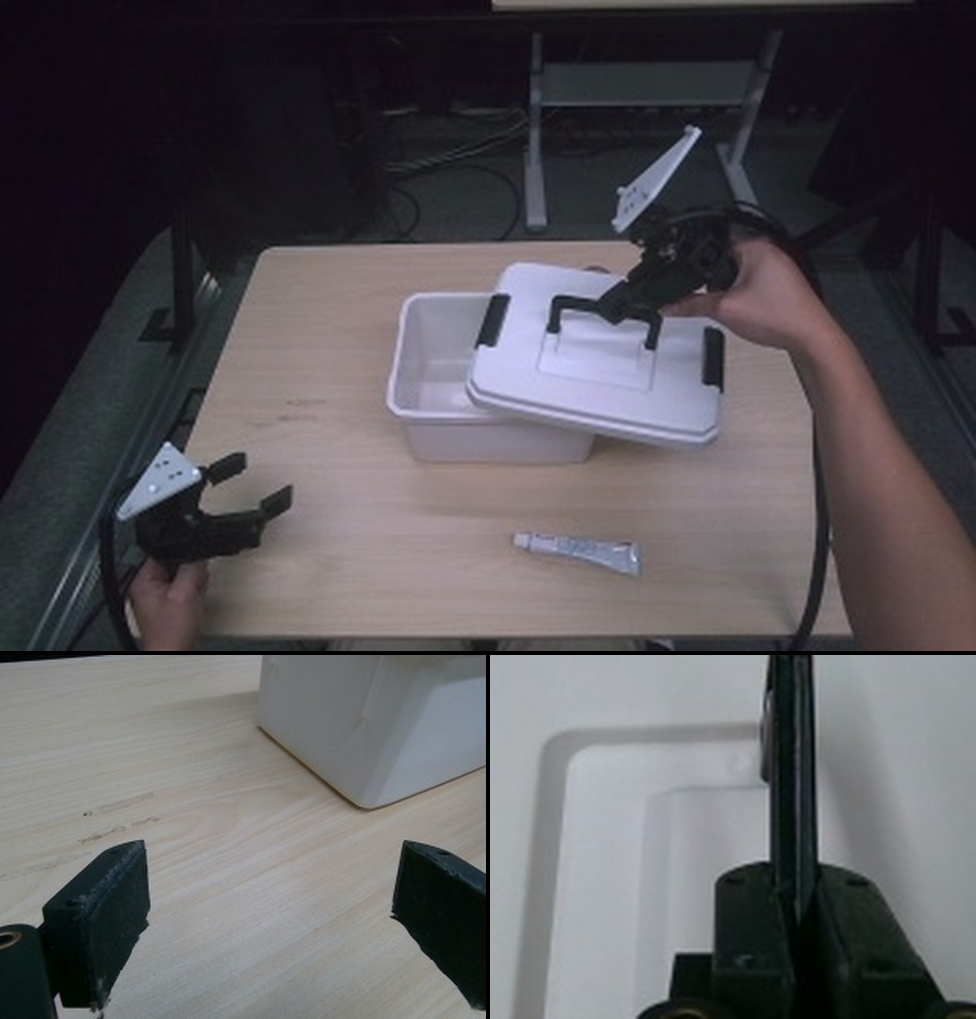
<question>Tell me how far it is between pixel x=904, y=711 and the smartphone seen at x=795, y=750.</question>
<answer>I'd say 82 millimeters.</answer>
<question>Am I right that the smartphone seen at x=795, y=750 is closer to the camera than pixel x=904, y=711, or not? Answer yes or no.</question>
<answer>Yes.</answer>
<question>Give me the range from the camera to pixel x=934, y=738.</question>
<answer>Estimated at 169 millimeters.</answer>
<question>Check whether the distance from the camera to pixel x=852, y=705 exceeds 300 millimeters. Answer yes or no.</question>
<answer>No.</answer>
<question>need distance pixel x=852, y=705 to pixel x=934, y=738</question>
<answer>Roughly 23 millimeters.</answer>
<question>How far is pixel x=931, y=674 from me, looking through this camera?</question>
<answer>Roughly 174 millimeters from the viewpoint.</answer>
